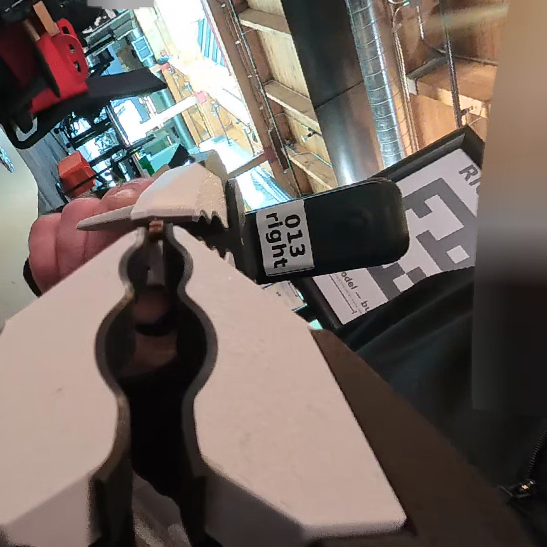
What is the distance between the camera and the spot at pixel x=88, y=182?
Answer: Close to 461.6cm.
How much distance separates the camera from the spot at pixel x=412, y=313?
Answer: It's about 39.9cm away.
how far is it the spot at pixel x=321, y=295 to the spot at pixel x=455, y=219
Answer: 19.8cm
distance from camera to the spot at pixel x=455, y=219?
Answer: Its depth is about 74.4cm.
Please report the distance between the lens and the spot at pixel x=50, y=56.
Answer: Looks like 176.6cm.
Checking: how far is the spot at pixel x=50, y=56 from the spot at pixel x=420, y=352?
Answer: Around 189.2cm, point to point.
How far away does the spot at pixel x=457, y=112 sit from the point where this was shot?
Answer: 399.2cm from the camera.
Distance of the spot at pixel x=321, y=295 from the lens?
Answer: About 72.0cm.
